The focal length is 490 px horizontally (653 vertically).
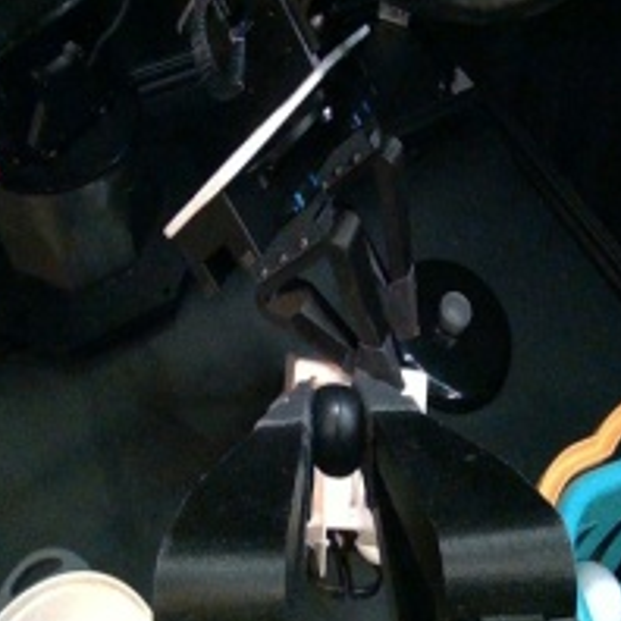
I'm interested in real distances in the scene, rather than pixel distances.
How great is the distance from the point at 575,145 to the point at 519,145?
6.2cm

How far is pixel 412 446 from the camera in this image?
0.097 metres

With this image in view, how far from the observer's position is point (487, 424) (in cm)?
39.3

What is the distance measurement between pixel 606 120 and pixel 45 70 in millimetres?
463

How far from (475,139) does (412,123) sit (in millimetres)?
82

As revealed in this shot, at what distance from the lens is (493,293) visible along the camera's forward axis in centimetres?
45.7

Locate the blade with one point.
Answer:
[268, 136]

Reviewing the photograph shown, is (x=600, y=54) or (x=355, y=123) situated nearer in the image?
(x=355, y=123)

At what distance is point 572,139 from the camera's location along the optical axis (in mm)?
483

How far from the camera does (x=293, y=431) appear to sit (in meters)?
0.108

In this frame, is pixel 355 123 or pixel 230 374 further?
pixel 230 374

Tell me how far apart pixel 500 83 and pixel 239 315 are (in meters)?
0.344

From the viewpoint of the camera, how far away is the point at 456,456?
9.2 cm

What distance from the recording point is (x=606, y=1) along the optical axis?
0.421m

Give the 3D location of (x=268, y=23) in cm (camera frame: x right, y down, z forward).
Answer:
(-1.6, -8.3, 19.4)

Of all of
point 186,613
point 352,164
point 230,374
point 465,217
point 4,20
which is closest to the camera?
point 186,613

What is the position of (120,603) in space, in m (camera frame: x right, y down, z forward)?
(-0.111, 0.129, 0.280)

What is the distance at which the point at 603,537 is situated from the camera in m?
0.299
